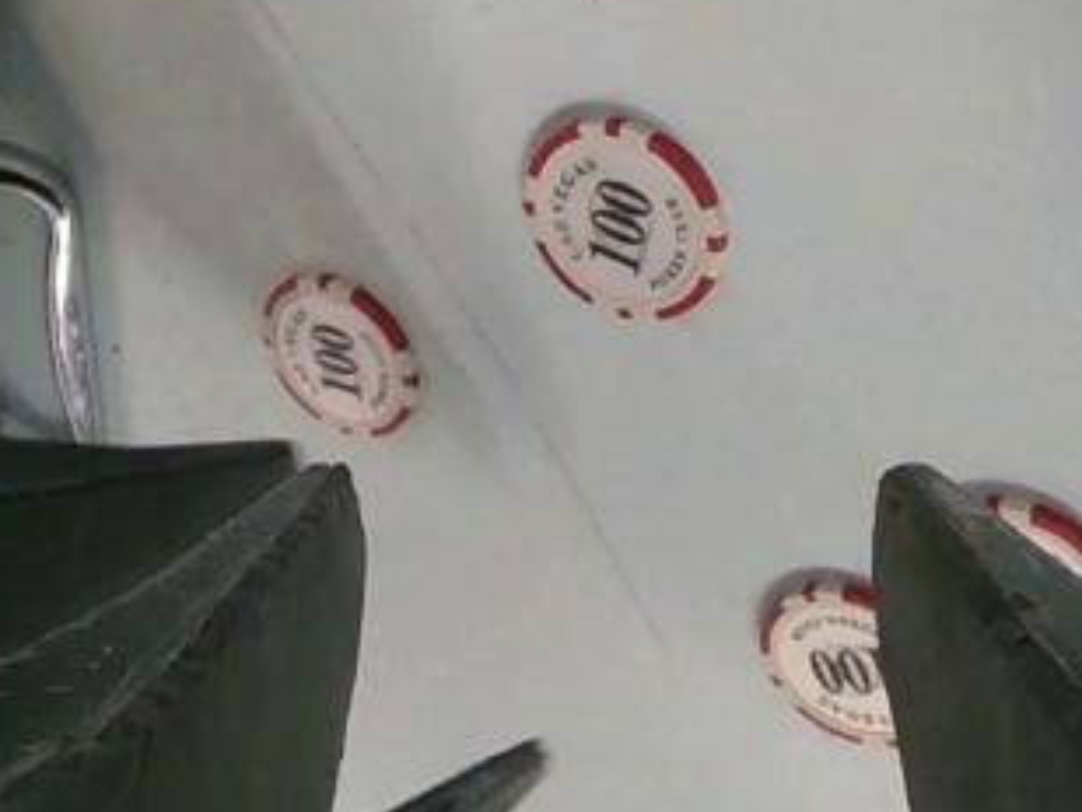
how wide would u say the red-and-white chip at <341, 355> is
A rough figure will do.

About 4 centimetres

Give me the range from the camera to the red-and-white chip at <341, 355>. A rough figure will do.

About 33 centimetres

